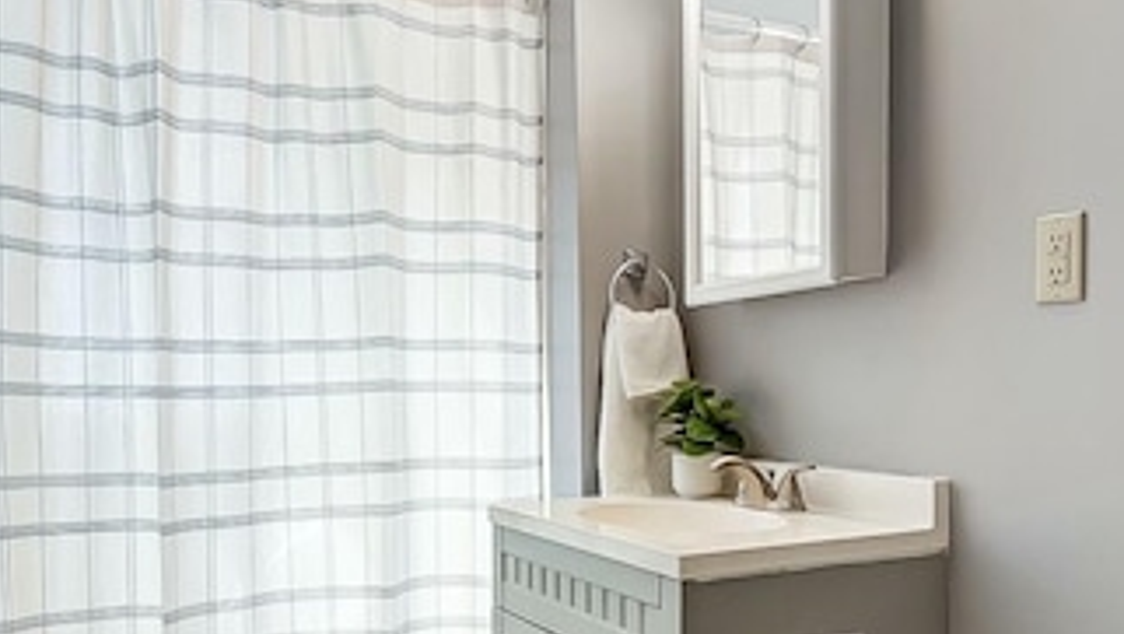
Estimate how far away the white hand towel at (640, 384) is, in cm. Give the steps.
Opposite edges: (649, 309), (636, 497)
Actual span ≈ 38.0 cm
Span in pixels = √((649 - 636)² + (497 - 309)²) = 188 px
Focal length ≈ 1010 px
Distance = focal length × actual span / span in pixels = 1010 × 38.0 / 188 = 204.1 cm
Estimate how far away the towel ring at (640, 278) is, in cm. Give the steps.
Opposite edges: (607, 290), (677, 291)
Actual span ≈ 14.7 cm
Span in pixels = √((677 - 607)² + (291 - 290)²) = 70 px
Distance = focal length × actual span / span in pixels = 1010 × 14.7 / 70 = 212.1 cm
